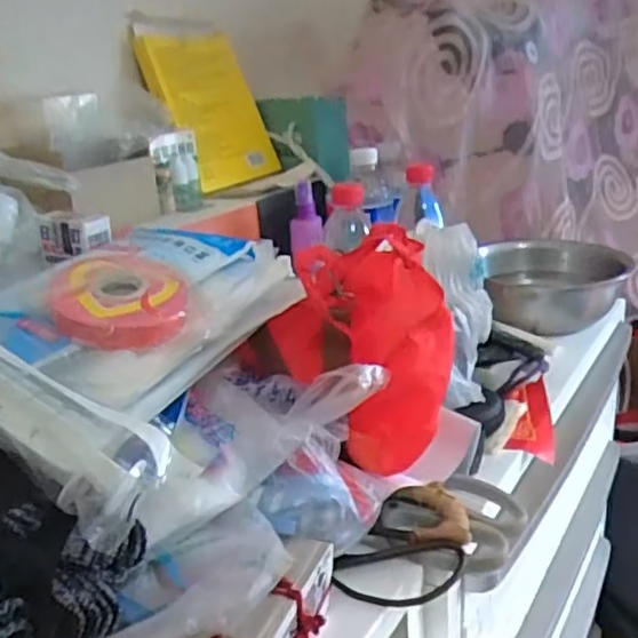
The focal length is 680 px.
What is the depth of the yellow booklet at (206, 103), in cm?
81.9
